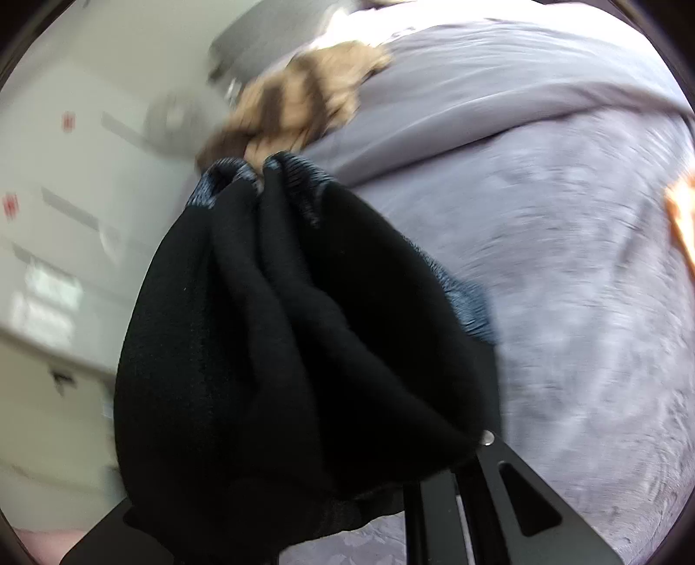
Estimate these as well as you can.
- farther from lens, the spot at 529,240 or the spot at 438,201: spot at 438,201
- the spot at 514,432 or the spot at 481,194 in front: spot at 514,432
- the spot at 522,182 observed depth (centimeters): 26.1
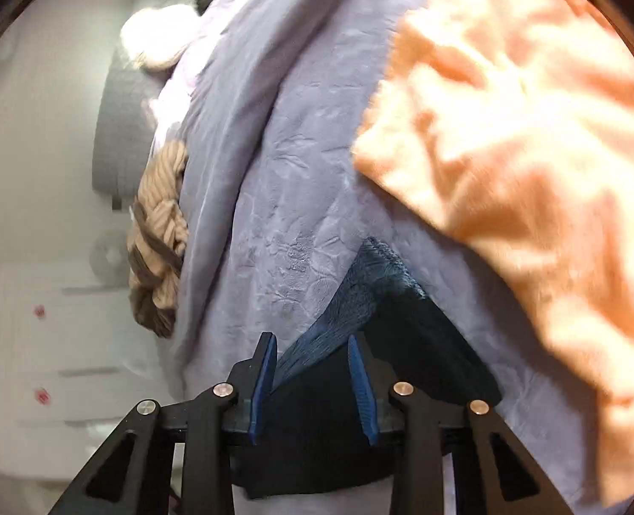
- farther from lens, the spot at 297,77 or the spot at 224,172: spot at 224,172
- the spot at 330,252 or the spot at 176,267 in front: spot at 330,252
- the spot at 304,175 observed depth (centimeters): 25.3
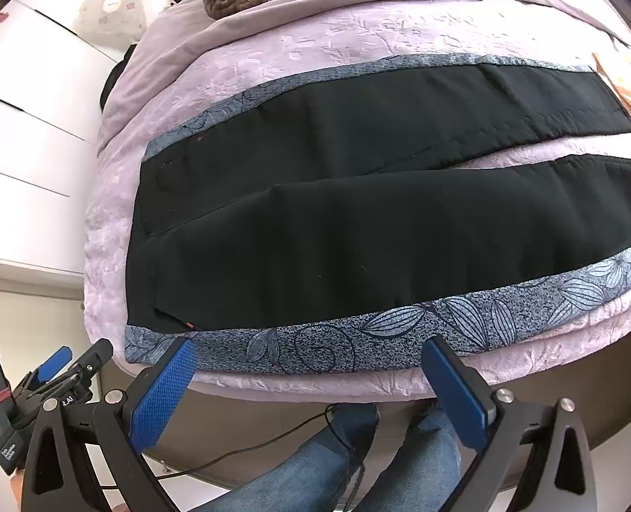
- farther from lens, the spot at 359,322 or the spot at 227,333: spot at 227,333
- the spot at 121,268 or the spot at 423,273 in front: spot at 423,273
- the spot at 188,264 observed depth (centimeters): 28.9
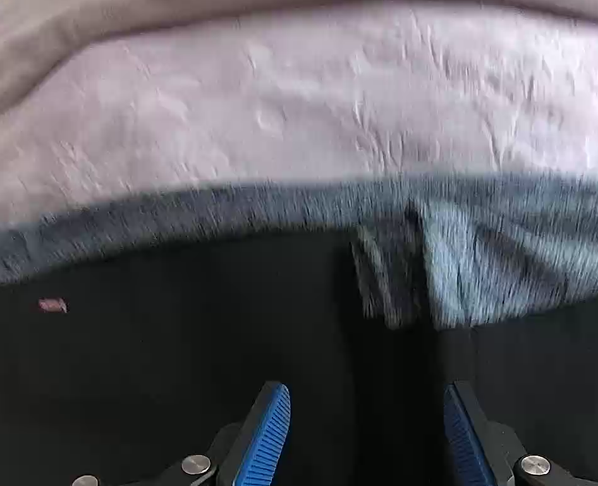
- farther from lens, the spot at 296,316 or the spot at 484,155: spot at 484,155
- the spot at 103,442 or the spot at 43,225 in front: spot at 103,442
- the spot at 406,143 observed depth (centimeters): 22.2
